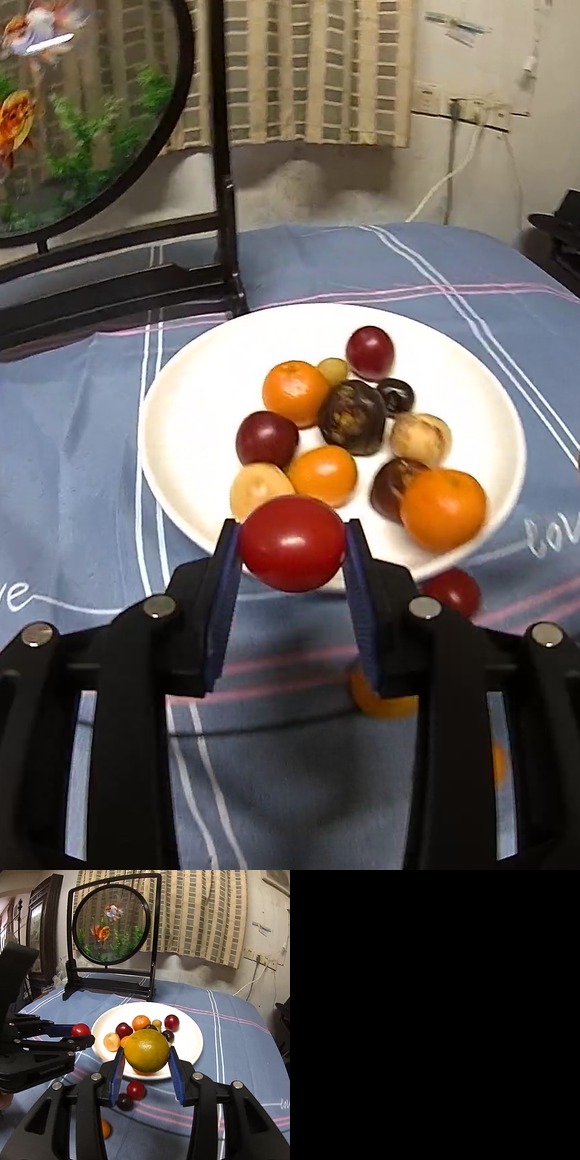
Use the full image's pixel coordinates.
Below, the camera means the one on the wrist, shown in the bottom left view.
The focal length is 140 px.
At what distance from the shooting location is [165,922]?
2.512 feet

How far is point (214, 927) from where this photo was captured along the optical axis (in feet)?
2.083

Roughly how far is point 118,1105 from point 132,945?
1.374 feet

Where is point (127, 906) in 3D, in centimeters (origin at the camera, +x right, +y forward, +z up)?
(-5.4, 32.2, 33.1)

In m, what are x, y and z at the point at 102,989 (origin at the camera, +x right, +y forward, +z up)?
(-0.161, 0.501, 0.099)

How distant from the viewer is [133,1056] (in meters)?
0.103

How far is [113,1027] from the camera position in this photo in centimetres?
34.6

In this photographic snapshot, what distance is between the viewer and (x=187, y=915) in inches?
27.62

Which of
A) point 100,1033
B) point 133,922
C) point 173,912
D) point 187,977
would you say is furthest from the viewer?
point 187,977

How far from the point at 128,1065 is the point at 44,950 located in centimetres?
153.6

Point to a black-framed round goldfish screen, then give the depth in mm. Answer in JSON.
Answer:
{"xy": [110, 934], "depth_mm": 388}

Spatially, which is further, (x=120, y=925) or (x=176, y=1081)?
(x=120, y=925)

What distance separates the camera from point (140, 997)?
509mm

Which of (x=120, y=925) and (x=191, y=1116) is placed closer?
(x=191, y=1116)

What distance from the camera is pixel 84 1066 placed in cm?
24.6

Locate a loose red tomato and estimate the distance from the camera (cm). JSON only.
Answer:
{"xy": [135, 1090], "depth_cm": 19.5}

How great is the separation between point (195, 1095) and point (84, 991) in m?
0.567

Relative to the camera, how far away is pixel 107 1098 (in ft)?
0.205

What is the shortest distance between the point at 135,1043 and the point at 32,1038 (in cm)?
35.2

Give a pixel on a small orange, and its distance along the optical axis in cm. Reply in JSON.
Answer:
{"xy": [105, 1128], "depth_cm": 13.4}

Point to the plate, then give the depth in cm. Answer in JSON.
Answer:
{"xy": [190, 1048], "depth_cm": 28.4}

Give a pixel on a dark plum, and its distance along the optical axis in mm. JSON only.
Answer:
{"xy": [125, 1102], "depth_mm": 177}
